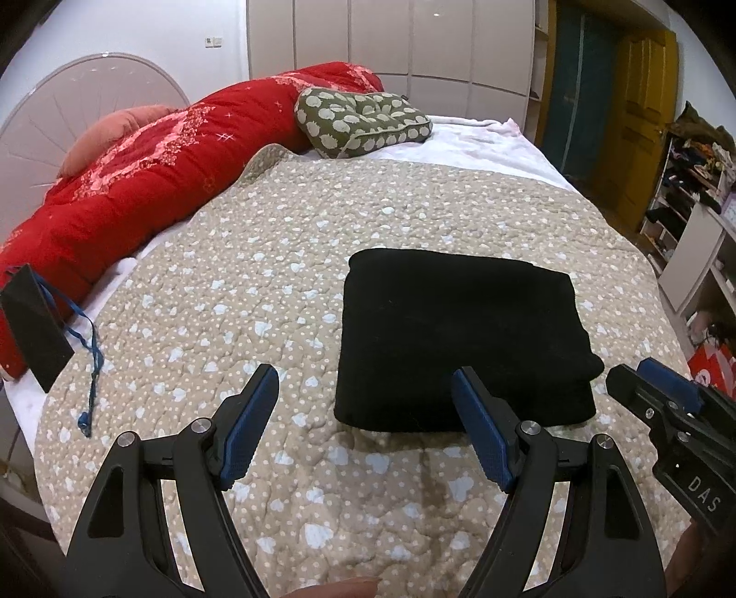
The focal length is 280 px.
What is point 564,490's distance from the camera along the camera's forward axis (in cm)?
12.9

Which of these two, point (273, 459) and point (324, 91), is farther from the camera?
point (324, 91)

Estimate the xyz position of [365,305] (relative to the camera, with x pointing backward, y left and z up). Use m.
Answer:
(-0.188, -0.001, -0.002)

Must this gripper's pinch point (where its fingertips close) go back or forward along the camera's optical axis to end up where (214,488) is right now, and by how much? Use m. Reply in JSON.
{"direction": "back", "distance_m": 0.080}

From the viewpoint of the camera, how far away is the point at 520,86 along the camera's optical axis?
130.6cm

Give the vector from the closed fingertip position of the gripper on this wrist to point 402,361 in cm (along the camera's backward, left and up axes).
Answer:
(-2.9, -2.2, 0.0)

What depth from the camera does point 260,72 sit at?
1.578m

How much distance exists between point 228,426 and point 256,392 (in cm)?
2.1

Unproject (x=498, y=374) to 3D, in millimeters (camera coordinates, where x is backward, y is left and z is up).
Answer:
(-155, -82, -44)

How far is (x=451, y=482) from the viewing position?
0.148 meters

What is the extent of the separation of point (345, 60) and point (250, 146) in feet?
5.603

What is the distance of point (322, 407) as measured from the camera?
0.621 ft

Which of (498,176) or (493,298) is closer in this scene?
(493,298)

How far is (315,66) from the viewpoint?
0.843 metres

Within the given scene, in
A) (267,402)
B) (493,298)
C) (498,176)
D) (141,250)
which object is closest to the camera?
(267,402)

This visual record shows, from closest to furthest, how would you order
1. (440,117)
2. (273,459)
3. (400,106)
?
(273,459) < (400,106) < (440,117)

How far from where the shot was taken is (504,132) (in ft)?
3.042

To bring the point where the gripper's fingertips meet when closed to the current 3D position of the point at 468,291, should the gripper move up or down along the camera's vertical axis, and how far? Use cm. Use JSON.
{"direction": "up", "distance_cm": 4.2}

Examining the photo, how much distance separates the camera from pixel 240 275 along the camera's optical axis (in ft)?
0.961

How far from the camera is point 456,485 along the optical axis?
0.481 ft

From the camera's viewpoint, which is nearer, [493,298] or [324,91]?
[493,298]

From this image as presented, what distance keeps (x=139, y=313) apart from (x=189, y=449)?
28.0 centimetres

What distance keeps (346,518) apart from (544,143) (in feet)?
10.703

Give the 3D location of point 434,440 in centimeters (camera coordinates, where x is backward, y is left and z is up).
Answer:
(-17.1, -4.7, -9.3)

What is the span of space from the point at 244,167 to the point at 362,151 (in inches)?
10.59

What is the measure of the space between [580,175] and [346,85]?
2934mm

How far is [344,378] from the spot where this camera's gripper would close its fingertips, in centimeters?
3.0
